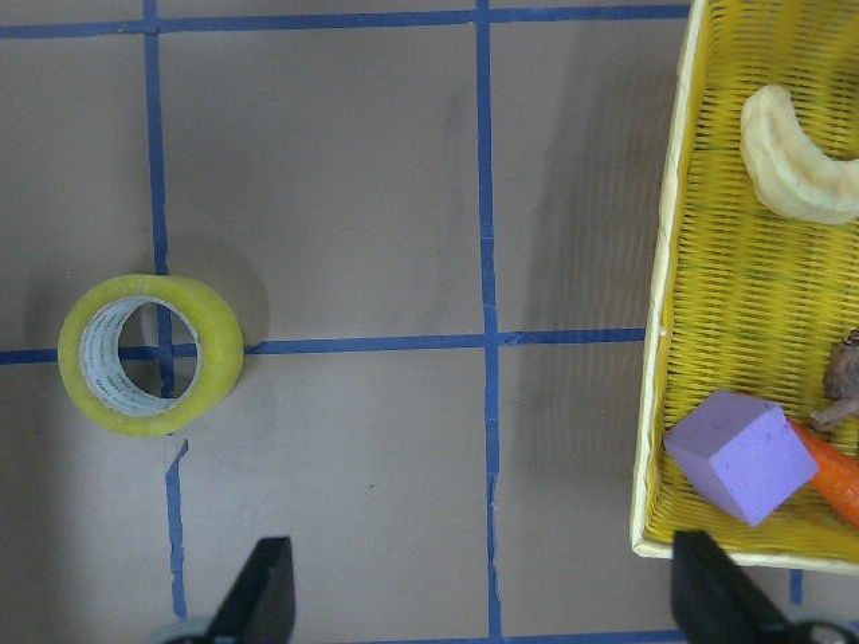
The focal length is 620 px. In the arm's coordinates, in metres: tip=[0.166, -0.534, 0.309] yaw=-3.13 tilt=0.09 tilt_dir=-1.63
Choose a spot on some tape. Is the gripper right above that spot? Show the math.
Tape: pixel (99, 388)
Spot straight below the gripper: (447, 398)
Offset right in the image: about -0.242 m
Offset up in the image: about 0.017 m
Image right, in the arm's axes = (cos(yaw), sin(yaw)) = (cos(-3.13), sin(-3.13)) = (-1.000, -0.012)
Image up, in the arm's axes = (-sin(yaw), cos(yaw)) = (0.012, -1.000)
Move = offset right * image right + offset up * image up = -0.242 * (-1.000, -0.012) + 0.017 * (0.012, -1.000) = (0.242, -0.014) m
Target = tip + move = (0.166, -0.534) + (0.242, -0.014) = (0.408, -0.548) m
Length of the move = sqrt(0.242^2 + (-0.014)^2) = 0.242 m
Lined up (within 0.02 m)? 0.242 >= 0.02, so no
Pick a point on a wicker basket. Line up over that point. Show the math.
Wicker basket: pixel (756, 291)
Spot straight below the gripper: (447, 398)
Offset right in the image: about 0.234 m
Offset up in the image: about 0.076 m
Image right, in the arm's axes = (cos(yaw), sin(yaw)) = (cos(-3.13), sin(-3.13)) = (-1.000, -0.012)
Image up, in the arm's axes = (-sin(yaw), cos(yaw)) = (0.012, -1.000)
Move = offset right * image right + offset up * image up = 0.234 * (-1.000, -0.012) + 0.076 * (0.012, -1.000) = (-0.233, -0.079) m
Target = tip + move = (0.166, -0.534) + (-0.233, -0.079) = (-0.067, -0.613) m
Length of the move = sqrt((-0.233)^2 + (-0.079)^2) = 0.246 m
Already lined up (within 0.02 m)? 0.246 >= 0.02, so no
